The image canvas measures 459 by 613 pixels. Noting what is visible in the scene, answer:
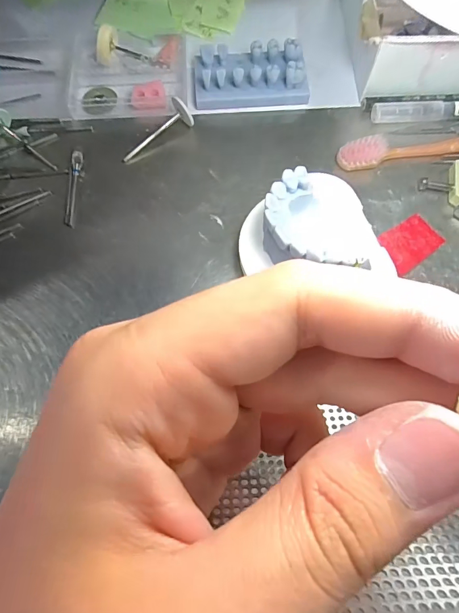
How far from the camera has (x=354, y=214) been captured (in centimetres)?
20.3

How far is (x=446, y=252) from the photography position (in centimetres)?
20.7

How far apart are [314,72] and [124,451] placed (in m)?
0.264

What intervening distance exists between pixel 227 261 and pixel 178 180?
2.36 inches

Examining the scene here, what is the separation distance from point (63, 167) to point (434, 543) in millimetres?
247

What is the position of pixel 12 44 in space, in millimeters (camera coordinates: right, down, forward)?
(-145, -174, 264)

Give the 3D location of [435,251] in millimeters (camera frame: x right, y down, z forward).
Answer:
(107, -28, 206)

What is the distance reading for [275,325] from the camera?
0.074 metres

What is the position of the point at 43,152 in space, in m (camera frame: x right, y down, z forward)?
(-0.109, -0.090, 0.233)

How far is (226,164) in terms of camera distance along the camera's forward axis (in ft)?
0.754

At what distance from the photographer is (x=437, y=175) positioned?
22.7 cm

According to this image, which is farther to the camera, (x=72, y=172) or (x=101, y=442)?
(x=72, y=172)

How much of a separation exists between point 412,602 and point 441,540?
2.6 cm

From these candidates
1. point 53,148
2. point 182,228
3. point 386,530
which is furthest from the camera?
point 53,148

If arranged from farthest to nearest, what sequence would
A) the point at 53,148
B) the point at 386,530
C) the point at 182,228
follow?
1. the point at 53,148
2. the point at 182,228
3. the point at 386,530

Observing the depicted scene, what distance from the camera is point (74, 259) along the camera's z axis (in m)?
0.207

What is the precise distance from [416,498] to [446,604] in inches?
2.57

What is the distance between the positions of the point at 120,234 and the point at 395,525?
185mm

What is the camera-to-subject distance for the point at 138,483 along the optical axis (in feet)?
0.237

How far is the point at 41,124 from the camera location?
9.48 inches

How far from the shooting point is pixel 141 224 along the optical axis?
21.5 centimetres

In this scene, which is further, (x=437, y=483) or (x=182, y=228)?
(x=182, y=228)

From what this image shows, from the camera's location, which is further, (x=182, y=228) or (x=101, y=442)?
(x=182, y=228)
